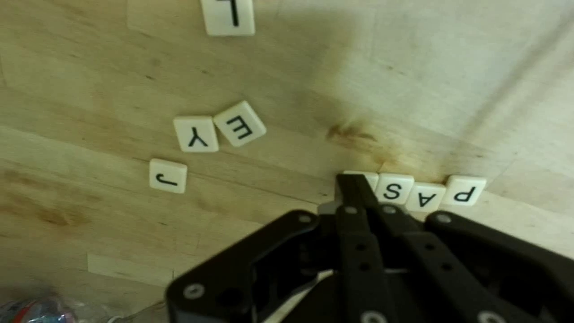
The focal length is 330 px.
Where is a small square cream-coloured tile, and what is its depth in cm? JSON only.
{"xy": [168, 172], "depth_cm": 17.4}
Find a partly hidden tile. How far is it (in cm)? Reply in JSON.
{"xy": [395, 184], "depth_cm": 17.6}
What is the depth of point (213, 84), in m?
0.15
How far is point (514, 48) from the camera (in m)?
0.13
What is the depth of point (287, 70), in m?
0.14
